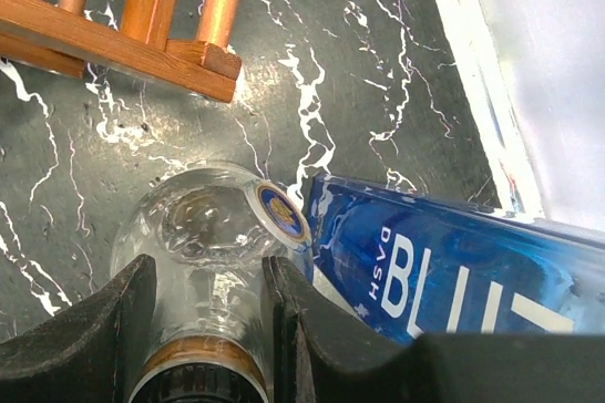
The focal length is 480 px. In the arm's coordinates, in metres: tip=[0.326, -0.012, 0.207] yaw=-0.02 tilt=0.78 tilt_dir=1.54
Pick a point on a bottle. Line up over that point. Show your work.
Bottle: at (214, 220)
Spot straight below the gripper: (212, 261)
Gap right in the picture ≈ 0.001 m
Gap up in the picture ≈ 0.010 m
Picture right, in the arm's axes = (cos(yaw), sin(yaw)) = (cos(-0.02), sin(-0.02)) = (1.000, -0.020)
Picture up, in the arm's axes = (-sin(yaw), cos(yaw)) = (0.020, 1.000)
Move = gap right · picture right + gap up · picture up = 0.001 · (1.000, -0.020) + 0.010 · (0.020, 1.000) = (0.001, 0.010) m
Target = tip + move = (0.326, -0.012) + (0.001, 0.010) = (0.327, -0.002) m
Distance to move = √(0.001² + 0.010²) = 0.010 m
Already lined up (within 0.02 m)? 0.010 < 0.02, so yes
